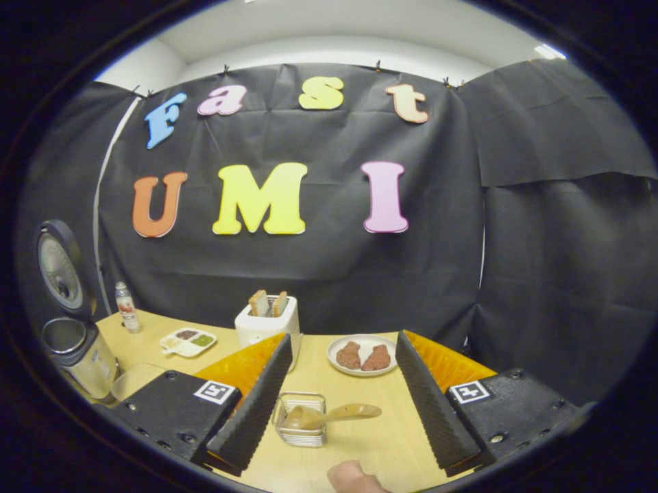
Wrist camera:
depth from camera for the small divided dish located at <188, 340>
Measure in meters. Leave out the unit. 0.524
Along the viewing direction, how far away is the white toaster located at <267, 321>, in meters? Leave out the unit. 0.444
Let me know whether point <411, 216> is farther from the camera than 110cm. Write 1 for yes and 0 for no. 0
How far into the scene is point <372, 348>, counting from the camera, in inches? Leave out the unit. 22.1
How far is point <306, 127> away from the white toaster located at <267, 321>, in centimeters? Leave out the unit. 81.1
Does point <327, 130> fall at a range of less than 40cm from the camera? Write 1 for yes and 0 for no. 0
